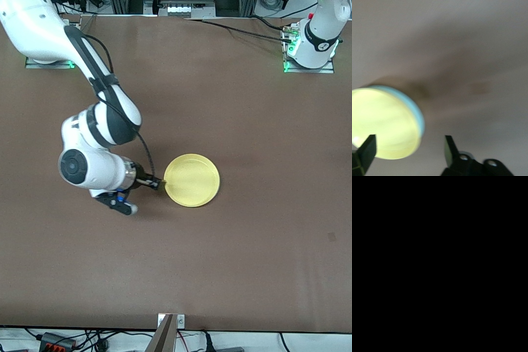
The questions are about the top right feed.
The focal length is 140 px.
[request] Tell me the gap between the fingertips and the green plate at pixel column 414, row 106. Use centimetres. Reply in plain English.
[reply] Distance from the fingertips to the green plate at pixel column 414, row 106: 11.8 centimetres.
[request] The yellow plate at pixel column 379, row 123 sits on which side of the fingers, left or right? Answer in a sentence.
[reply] Horizontally, the yellow plate at pixel column 379, row 123 is offset from the gripper to the left.
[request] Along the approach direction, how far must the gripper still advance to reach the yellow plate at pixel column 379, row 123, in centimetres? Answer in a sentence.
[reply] Along the gripper's pointing direction, the yellow plate at pixel column 379, row 123 lies ahead of the fingertips by 14.5 centimetres.
